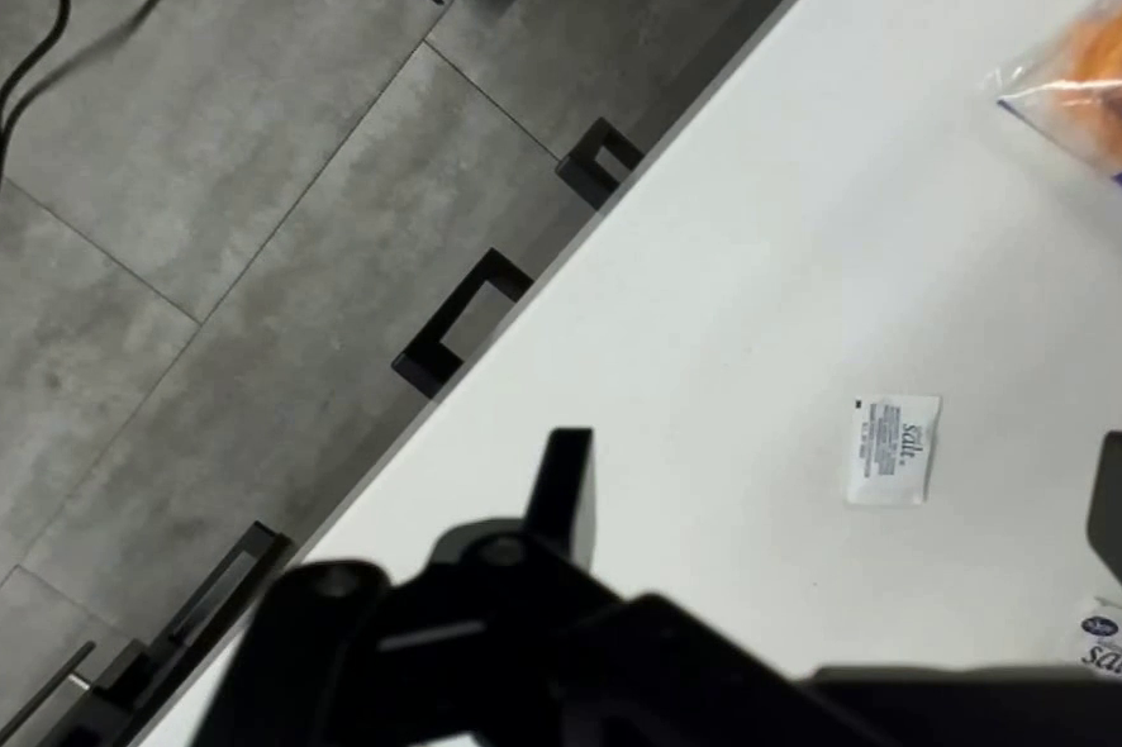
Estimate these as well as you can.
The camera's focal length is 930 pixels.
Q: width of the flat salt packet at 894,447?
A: ~0.026 m
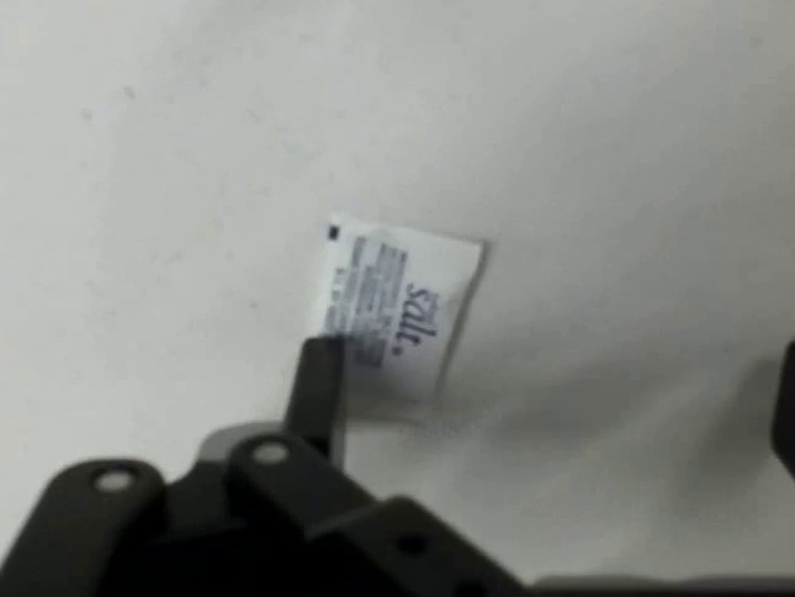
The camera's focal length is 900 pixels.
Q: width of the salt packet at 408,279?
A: ~0.026 m
